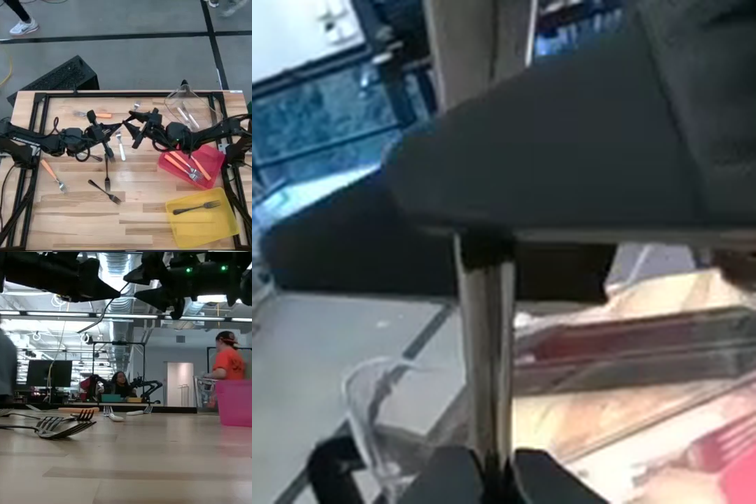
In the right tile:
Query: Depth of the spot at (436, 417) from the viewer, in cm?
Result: The depth is 61.1 cm.
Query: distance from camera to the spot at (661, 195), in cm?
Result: I'd say 10.7 cm.
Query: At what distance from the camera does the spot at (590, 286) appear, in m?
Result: It's about 0.174 m away.
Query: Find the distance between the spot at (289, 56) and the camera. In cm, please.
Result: I'd say 491.5 cm.
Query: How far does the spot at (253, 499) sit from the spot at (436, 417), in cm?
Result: 193.3 cm or so.
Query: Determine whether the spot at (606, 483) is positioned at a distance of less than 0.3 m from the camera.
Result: nope
